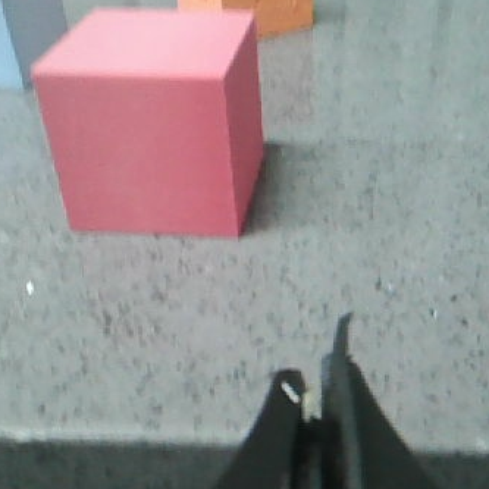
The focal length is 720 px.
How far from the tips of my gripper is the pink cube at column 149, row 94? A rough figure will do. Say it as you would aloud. fourteen centimetres
